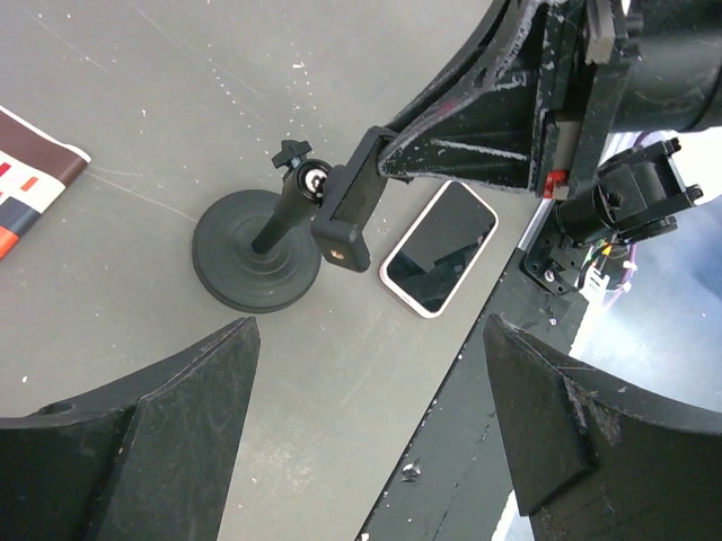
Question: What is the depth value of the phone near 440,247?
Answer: 45.9 centimeters, roughly.

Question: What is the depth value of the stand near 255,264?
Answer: 38.1 centimeters, roughly.

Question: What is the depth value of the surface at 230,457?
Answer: 12.1 centimeters, roughly.

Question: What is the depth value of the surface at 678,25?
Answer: 14.8 centimeters, roughly.

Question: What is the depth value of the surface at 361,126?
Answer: 46.9 centimeters, roughly.

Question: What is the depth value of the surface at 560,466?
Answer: 8.9 centimeters, roughly.

